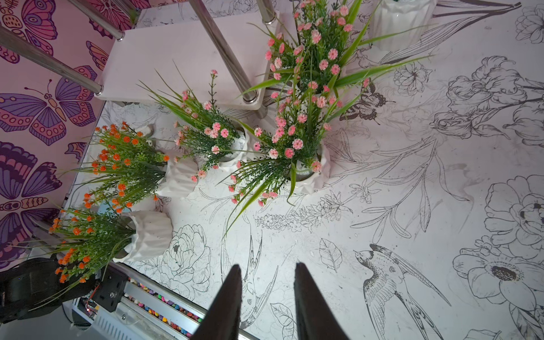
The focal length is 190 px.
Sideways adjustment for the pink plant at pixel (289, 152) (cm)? right: 2.3 centimetres
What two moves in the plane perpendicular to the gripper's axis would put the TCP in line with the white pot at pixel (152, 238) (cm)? left: 22.6 centimetres; down: 19.5 centimetres
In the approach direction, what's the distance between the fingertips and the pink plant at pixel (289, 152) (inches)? 5.2 inches
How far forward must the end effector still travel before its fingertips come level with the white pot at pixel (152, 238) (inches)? 8.3 inches
